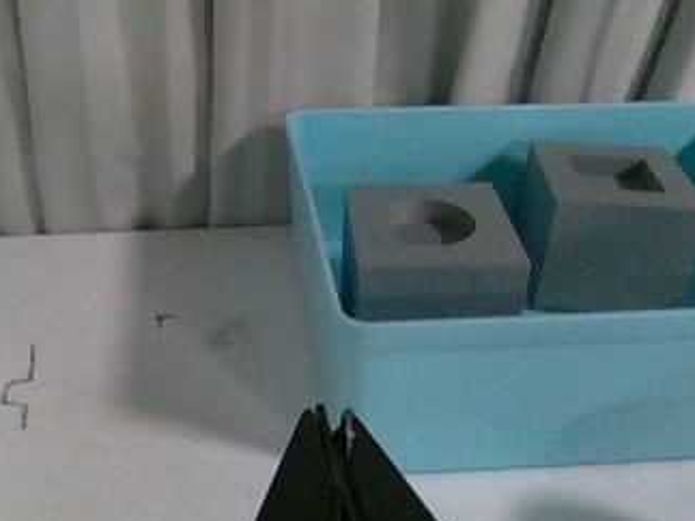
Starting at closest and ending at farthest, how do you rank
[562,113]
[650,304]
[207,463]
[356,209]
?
[207,463], [356,209], [650,304], [562,113]

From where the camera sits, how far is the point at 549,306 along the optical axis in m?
0.561

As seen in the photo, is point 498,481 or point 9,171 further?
point 9,171

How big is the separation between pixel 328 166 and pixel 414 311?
0.169 meters

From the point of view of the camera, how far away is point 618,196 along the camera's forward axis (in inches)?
20.79

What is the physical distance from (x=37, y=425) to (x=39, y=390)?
27mm

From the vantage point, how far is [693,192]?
53.7cm

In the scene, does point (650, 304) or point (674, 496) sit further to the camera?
point (650, 304)

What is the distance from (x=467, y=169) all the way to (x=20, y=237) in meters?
0.327

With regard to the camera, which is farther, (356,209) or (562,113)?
(562,113)

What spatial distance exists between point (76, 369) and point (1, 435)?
0.063 meters

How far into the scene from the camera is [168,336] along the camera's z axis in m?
0.525

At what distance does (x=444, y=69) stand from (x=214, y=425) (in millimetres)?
300

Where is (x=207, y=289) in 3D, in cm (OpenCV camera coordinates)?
(-9.4, 1.9, 56.9)

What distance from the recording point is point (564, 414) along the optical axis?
43.1 cm

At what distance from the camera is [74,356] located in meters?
0.502

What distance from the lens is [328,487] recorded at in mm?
84

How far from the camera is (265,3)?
20.63 inches

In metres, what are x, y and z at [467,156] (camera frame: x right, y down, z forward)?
(0.082, -0.073, 0.612)

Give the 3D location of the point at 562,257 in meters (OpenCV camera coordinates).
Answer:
(0.128, -0.002, 0.539)

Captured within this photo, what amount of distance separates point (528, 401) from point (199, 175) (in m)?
0.296

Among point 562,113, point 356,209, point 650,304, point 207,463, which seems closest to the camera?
point 207,463

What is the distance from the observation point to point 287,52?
21.70 inches
